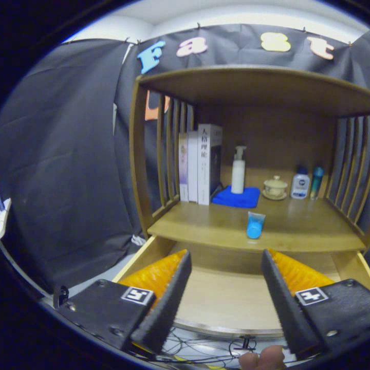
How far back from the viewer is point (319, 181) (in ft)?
1.456

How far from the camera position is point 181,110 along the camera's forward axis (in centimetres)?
47.3

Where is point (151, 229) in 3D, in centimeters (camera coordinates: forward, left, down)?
(37.3, 8.5, 11.7)

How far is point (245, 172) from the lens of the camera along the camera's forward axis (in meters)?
0.543

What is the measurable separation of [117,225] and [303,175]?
4.126ft

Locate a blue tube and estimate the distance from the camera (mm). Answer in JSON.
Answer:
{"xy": [254, 225], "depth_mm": 310}

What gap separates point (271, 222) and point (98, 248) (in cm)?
124.6

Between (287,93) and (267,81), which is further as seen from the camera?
(287,93)

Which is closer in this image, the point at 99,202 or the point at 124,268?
the point at 124,268

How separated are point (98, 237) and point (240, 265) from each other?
107.9 centimetres

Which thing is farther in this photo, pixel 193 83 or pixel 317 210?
pixel 317 210

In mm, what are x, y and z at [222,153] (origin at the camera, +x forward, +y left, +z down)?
(584, -134, -131)

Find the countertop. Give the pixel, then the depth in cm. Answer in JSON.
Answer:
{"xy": [205, 226], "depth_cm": 37.5}

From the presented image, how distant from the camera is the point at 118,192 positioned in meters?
1.159

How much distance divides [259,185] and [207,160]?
253 millimetres

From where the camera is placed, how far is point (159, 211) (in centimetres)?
43.0

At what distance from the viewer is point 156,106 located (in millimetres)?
922

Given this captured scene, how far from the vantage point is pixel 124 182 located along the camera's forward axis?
1146mm

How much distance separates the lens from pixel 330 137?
388mm
